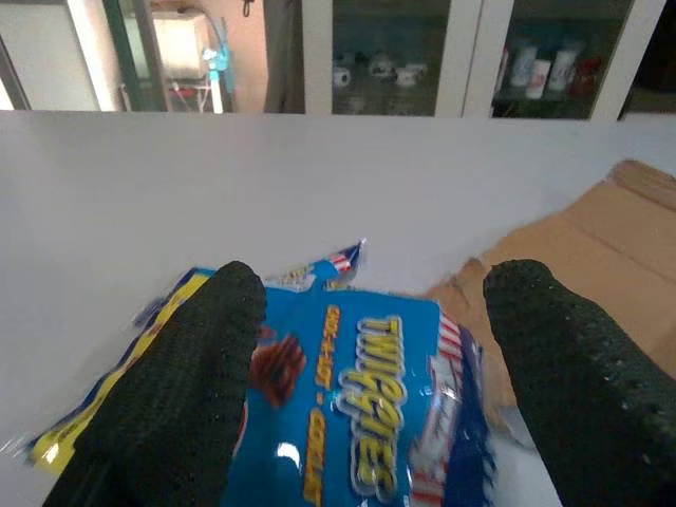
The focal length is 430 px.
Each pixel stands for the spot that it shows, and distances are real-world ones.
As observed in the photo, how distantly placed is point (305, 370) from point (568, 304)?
11.0cm

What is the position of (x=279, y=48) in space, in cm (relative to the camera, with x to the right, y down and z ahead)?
(-14.4, -50.6, 105.6)

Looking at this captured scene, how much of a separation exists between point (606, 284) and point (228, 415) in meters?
0.271

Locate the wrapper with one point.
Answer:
(359, 423)

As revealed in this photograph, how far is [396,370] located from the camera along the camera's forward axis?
0.164 metres

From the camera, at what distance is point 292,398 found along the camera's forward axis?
0.512 feet

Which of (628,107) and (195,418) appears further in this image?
(628,107)

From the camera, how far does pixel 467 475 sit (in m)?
0.142

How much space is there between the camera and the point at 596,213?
1.049ft

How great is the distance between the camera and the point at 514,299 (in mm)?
91

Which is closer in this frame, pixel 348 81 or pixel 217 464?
pixel 217 464

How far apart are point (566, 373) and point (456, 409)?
91mm

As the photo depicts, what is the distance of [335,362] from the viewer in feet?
0.551

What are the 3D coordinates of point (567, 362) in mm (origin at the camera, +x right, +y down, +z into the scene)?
(39, 18, 71)

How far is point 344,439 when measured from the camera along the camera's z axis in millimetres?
145

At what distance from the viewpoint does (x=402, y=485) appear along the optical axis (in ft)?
0.444

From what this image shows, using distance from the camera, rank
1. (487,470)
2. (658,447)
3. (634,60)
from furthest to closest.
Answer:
(634,60)
(487,470)
(658,447)

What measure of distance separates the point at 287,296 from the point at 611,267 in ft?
0.714
